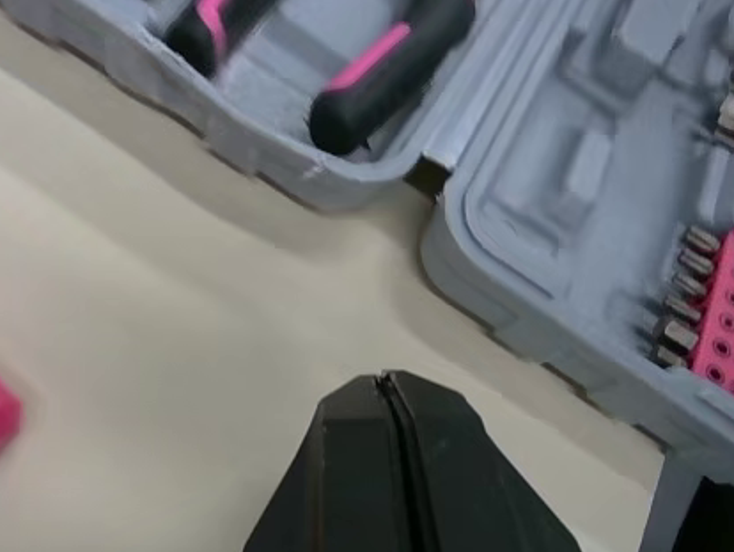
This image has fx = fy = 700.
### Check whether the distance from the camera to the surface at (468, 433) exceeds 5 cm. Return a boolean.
true

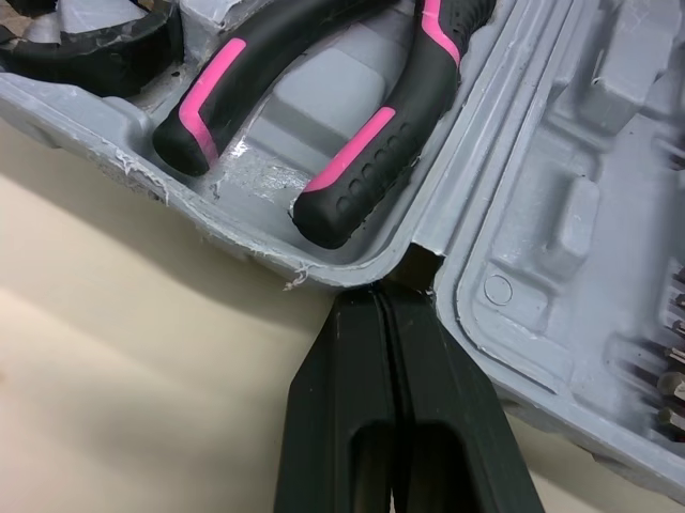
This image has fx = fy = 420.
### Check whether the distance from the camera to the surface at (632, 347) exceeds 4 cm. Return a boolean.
true

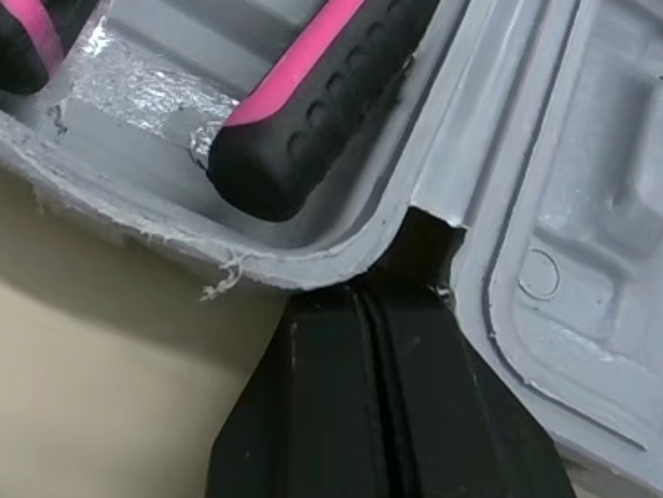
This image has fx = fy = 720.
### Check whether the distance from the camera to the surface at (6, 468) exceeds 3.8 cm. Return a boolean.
true

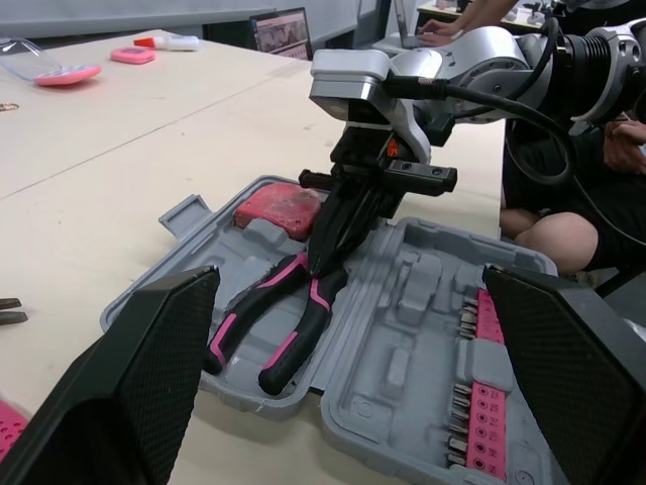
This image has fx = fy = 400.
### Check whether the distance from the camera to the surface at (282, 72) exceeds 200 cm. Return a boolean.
false

